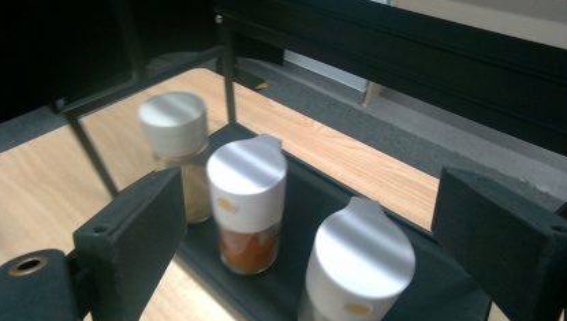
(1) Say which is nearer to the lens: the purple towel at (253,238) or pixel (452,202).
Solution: Not in this picture
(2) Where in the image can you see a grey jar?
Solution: (360,264)
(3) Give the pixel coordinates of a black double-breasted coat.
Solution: Not found
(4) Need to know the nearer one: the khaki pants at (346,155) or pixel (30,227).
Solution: Khaki pants not visible
